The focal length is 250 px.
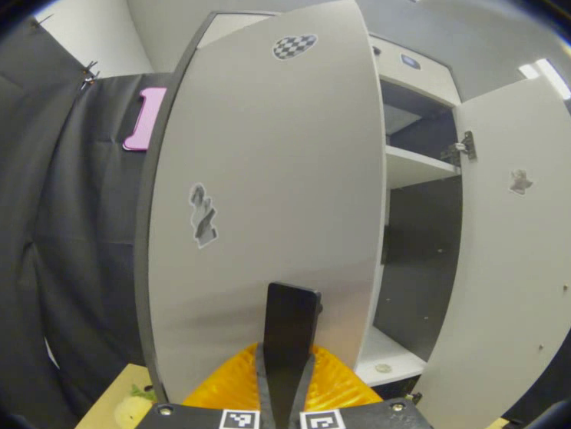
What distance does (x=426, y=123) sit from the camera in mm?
457

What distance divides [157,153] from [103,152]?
70.7 centimetres

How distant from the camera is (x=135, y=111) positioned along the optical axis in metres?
0.727

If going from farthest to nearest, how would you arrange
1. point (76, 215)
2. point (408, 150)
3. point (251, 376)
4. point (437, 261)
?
point (76, 215), point (408, 150), point (437, 261), point (251, 376)

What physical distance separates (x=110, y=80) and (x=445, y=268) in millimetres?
1380

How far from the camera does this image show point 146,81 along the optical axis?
0.752 m

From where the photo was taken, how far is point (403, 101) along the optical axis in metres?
0.400

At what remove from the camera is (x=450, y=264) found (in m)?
0.387

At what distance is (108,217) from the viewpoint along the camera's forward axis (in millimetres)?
666

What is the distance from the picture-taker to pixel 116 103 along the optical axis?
0.708 meters

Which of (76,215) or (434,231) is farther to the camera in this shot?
(76,215)

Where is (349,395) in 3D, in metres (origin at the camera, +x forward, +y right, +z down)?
(0.074, 0.028, 0.086)

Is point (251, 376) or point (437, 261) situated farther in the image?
point (437, 261)

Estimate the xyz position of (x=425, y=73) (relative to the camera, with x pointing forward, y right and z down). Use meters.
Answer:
(0.348, 0.277, -0.322)

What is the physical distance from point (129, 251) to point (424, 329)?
34.29 inches

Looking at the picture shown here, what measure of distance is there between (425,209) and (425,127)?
21.5cm

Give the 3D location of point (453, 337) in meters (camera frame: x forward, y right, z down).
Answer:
(0.322, 0.317, 0.252)

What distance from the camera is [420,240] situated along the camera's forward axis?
0.496m

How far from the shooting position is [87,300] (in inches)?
23.73

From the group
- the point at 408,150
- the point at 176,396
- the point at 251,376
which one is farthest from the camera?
the point at 408,150

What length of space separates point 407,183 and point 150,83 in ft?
3.335

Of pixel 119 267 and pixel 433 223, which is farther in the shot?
pixel 119 267

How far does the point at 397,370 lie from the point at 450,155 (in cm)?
51.4
